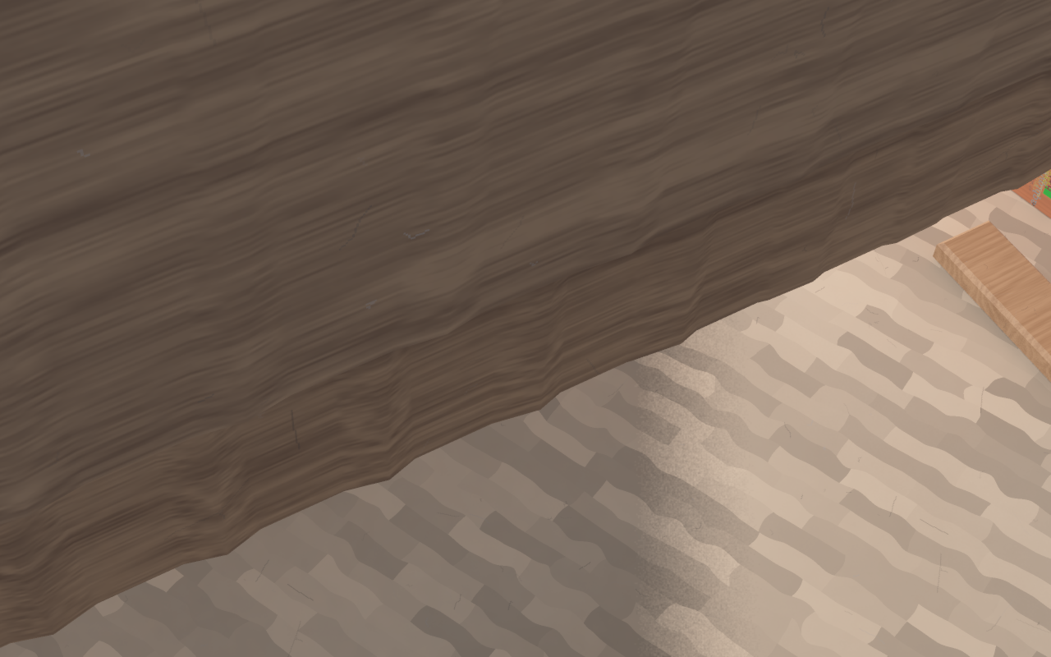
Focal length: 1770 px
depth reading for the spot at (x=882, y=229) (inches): 23.8
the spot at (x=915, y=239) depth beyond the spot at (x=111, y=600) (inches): 5.1
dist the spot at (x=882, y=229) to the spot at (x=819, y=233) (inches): 1.4
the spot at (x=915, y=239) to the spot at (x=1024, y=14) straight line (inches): 12.5
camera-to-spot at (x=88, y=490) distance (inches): 18.6
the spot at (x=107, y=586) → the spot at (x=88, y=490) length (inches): 2.0
